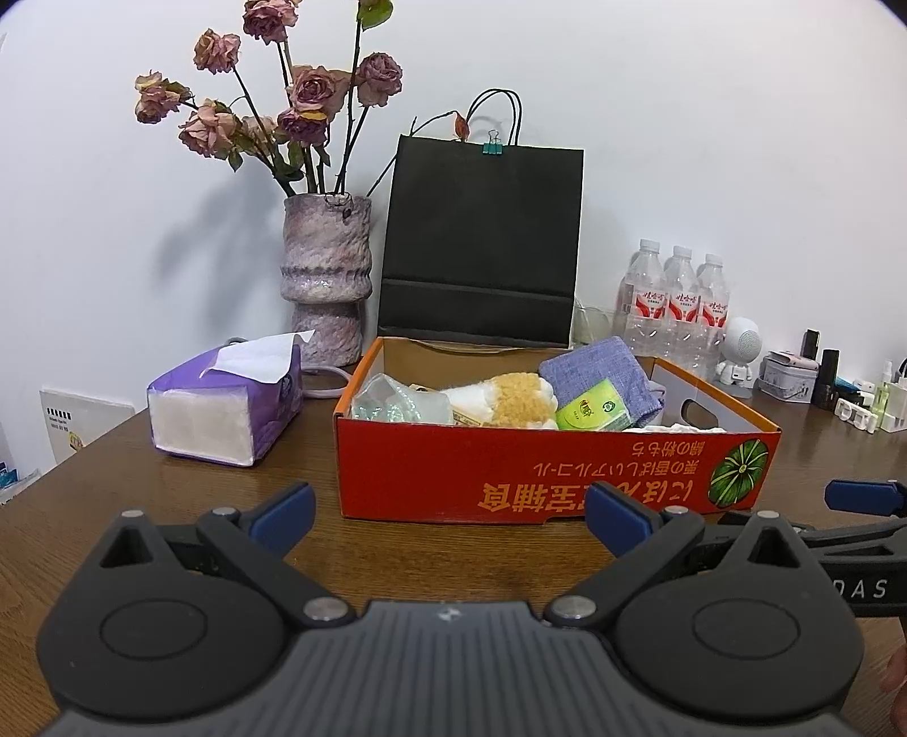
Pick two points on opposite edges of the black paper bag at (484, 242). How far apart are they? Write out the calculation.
Physical size ≈ 24.5 cm
Endpoints: (386, 235), (577, 250)
Size in the image = √((577 − 386)² + (250 − 235)²) = 192 px
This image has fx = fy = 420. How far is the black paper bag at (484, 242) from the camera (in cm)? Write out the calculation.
Distance = focal length × physical size / size in the image = 420 × 24.5 / 192 = 53.6 cm
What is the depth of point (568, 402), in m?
0.393
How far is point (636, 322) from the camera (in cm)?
59.6
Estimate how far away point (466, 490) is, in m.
0.247
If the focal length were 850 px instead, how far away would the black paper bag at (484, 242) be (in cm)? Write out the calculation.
Distance = focal length × physical size / size in the image = 850 × 24.5 / 192 = 108.5 cm
